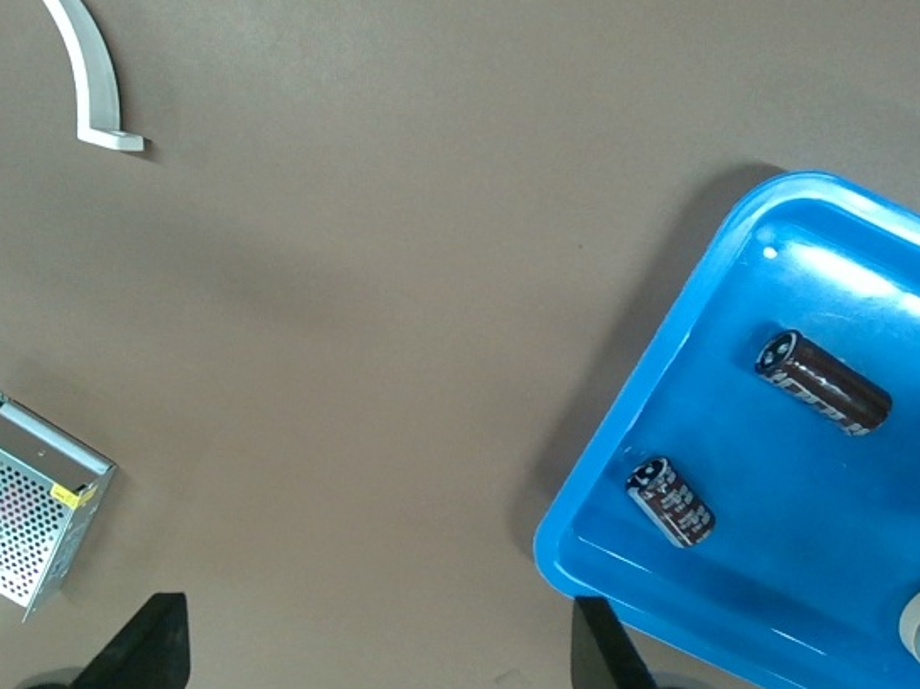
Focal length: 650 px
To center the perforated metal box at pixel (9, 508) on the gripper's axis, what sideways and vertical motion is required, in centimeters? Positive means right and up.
(-25.9, -4.1)

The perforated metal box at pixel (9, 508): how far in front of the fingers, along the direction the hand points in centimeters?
25.6

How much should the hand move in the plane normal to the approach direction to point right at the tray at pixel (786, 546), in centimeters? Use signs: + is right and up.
(23.1, -5.5)

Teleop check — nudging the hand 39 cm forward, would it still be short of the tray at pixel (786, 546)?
no

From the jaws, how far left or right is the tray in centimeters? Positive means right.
23.1

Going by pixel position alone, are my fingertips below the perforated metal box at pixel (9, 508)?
yes

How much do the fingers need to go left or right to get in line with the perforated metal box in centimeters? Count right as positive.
-25.9

